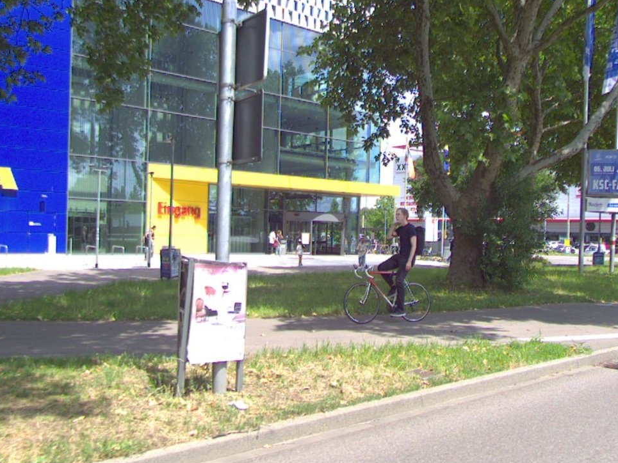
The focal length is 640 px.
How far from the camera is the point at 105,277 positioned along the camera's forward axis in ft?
72.2

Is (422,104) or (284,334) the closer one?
(284,334)

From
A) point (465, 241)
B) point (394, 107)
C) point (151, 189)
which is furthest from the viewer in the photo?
point (151, 189)

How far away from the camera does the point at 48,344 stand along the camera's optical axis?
8.37m

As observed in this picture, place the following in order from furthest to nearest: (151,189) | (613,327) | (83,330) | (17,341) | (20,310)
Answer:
(151,189), (20,310), (613,327), (83,330), (17,341)

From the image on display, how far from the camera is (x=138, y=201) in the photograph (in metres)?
35.7

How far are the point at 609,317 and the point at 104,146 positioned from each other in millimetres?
47541

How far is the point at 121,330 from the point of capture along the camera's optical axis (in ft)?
31.9

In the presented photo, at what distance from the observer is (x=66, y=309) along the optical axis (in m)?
11.7

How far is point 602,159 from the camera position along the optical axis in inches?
892

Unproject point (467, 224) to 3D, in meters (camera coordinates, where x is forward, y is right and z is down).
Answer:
(14.80, 3.60, -0.14)

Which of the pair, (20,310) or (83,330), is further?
(20,310)

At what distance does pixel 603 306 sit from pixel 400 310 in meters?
5.08

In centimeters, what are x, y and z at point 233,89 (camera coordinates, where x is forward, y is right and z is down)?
(572, -69, -124)

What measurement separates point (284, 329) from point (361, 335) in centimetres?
133

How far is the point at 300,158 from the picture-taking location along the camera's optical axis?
195 ft

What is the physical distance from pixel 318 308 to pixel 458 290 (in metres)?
4.00

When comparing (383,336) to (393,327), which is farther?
(393,327)

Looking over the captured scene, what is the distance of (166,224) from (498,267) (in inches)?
1018

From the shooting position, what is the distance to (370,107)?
17033 mm

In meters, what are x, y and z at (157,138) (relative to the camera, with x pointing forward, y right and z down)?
(53.53, -12.93, -7.66)

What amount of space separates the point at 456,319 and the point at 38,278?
15.2 metres

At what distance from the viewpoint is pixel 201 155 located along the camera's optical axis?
52471 millimetres
